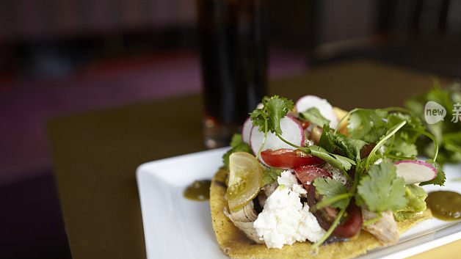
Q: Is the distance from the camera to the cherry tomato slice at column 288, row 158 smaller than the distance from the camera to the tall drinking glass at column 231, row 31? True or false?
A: True
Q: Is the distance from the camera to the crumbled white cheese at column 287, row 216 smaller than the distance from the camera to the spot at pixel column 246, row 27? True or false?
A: True
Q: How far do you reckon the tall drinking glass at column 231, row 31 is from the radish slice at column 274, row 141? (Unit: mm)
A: I'd say 146 millimeters.
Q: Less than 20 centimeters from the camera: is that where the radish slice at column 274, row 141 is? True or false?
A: False
